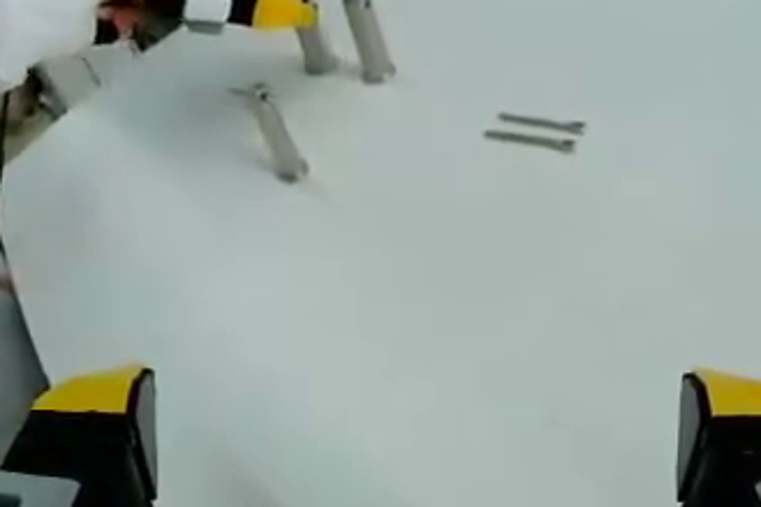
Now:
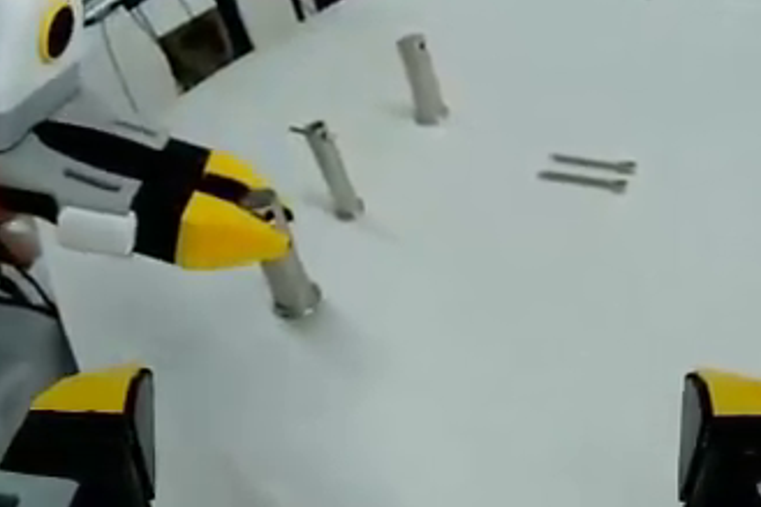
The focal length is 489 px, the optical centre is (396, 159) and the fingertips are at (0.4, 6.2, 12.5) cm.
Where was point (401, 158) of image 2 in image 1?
[346, 118]
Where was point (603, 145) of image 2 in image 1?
[554, 106]
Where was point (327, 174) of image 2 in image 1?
[268, 135]
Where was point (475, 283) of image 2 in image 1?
[418, 246]
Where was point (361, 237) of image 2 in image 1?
[305, 199]
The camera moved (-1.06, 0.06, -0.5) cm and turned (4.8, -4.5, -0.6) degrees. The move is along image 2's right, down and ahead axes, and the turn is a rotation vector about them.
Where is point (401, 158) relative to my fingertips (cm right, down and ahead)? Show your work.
In image 1: (346, 118)
Lens distortion: small
With the camera's turn undone = (346, 118) rotated by (-4.8, 4.5, 0.6) degrees = (385, 159)
Parallax in x = 385 − 401 = -16 px
Pixels from centre = 385 − 396 = -11 px
Depth = (focal length × move right − pixels from centre × move ahead) ÷ parallax = (489 × (-1.06) − (-11) × (-0.5)) ÷ (-16) = (-518.34 − 5.5) ÷ (-16) = -523.84 ÷ (-16) = 32.7 cm
Right of the camera = (x − centre x) × depth ÷ focal length = (401 − 396) × 32.7 ÷ 489 = 0.3 cm
Down from the camera = (y − centre y) × depth ÷ focal length = (158 − 159) × 32.7 ÷ 489 = -0.1 cm
From the fingertips = (right, down, depth) − fingertips = (0.3, -0.1, 32.7) − (0.4, 6.2, 12.5) = (-0.1, -6.3, 20.2) cm
Between the fingers? no
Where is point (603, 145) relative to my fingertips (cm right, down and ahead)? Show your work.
In image 1: (554, 106)
Lens distortion: small
With the camera's turn undone = (554, 106) rotated by (-4.8, 4.5, 0.6) degrees = (597, 148)
Parallax in x = 597 − 603 = -6 px, too small to triangulate
Depth by eye ≈ 28.5 cm
Right of the camera ≈ 12.9 cm
Down from the camera ≈ -0.9 cm
From the fingertips = (right, down, depth) − fingertips = (12.9, -0.9, 28.5) − (0.4, 6.2, 12.5) = (12.5, -7.1, 16.0) cm
Between the fingers? no
